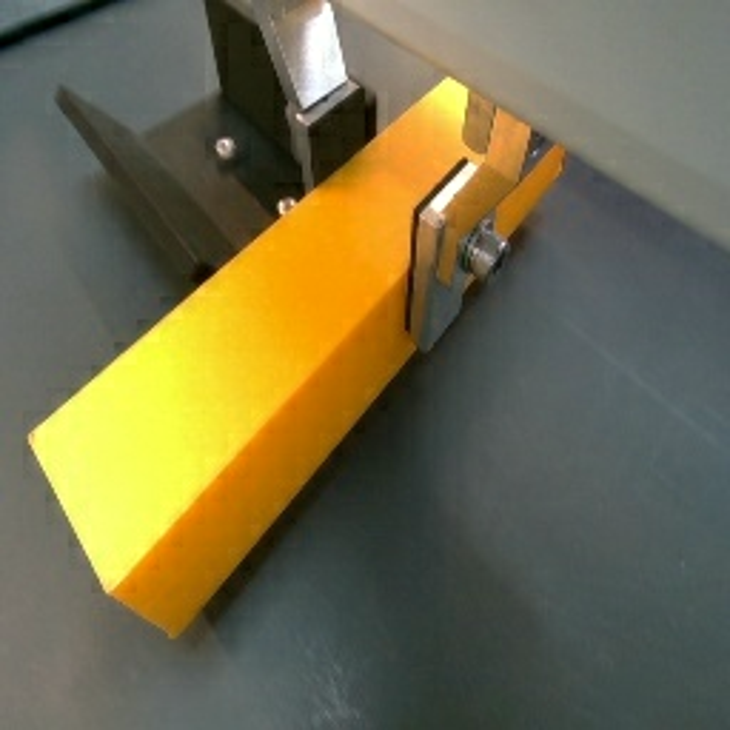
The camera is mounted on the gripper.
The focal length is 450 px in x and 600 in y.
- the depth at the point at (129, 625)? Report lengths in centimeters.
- 13.1 cm.
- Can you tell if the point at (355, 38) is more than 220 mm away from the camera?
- Yes.
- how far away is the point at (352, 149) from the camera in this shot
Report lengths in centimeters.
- 15.0 cm.
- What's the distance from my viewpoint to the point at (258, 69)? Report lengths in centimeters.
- 21.0 cm.
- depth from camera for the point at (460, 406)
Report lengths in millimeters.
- 163 mm.
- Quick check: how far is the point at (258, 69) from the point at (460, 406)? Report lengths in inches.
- 6.0 in.
